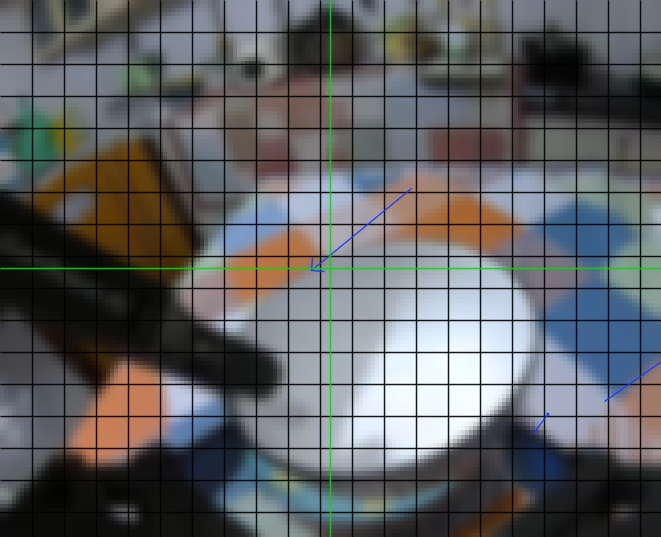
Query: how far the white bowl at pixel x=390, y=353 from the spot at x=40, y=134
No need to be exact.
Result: approximately 102 inches
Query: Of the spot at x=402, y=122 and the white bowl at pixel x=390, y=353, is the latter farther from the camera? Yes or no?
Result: no
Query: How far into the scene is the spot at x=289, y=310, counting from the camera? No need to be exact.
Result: approximately 7 inches
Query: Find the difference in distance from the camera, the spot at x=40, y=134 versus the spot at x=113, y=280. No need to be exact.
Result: approximately 72 inches
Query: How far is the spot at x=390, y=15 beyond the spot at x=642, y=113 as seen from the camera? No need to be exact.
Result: approximately 18 inches
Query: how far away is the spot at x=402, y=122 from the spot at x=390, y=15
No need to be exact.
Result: approximately 23 inches
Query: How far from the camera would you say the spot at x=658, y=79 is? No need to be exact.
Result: approximately 41 inches
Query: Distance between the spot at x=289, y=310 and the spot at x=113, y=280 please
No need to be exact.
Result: approximately 4 inches
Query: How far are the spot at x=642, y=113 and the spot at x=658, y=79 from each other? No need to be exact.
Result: approximately 7 inches
